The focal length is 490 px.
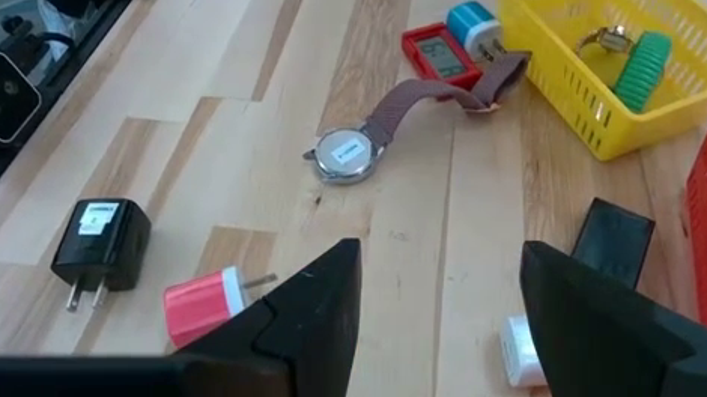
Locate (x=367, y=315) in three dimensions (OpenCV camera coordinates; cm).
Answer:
(0.8, 5.9, 25.3)

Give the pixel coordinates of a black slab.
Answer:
(614, 242)

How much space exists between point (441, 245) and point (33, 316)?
214 millimetres

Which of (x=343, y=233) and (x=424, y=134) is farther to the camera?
(x=424, y=134)

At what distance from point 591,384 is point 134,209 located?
0.806 ft

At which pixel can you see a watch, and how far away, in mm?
[343, 154], 299 mm

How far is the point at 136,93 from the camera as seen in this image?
1.157 feet

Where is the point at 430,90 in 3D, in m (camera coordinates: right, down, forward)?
(0.049, -0.067, 0.301)

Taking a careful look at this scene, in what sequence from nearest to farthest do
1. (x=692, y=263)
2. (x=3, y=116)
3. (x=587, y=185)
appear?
1. (x=692, y=263)
2. (x=587, y=185)
3. (x=3, y=116)

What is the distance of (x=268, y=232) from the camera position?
0.930 ft

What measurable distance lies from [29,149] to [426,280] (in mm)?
266

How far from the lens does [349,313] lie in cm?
9.1

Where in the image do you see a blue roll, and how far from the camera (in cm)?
(471, 26), 33.4 cm

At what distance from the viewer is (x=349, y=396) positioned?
0.23 metres

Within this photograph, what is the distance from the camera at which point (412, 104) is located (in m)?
0.30

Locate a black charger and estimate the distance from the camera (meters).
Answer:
(100, 242), 0.250 meters

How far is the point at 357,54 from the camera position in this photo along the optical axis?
364 mm

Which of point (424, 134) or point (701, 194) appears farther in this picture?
point (424, 134)

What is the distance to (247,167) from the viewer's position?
1.018ft

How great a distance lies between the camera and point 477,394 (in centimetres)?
22.7

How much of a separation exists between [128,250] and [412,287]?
14.7 cm
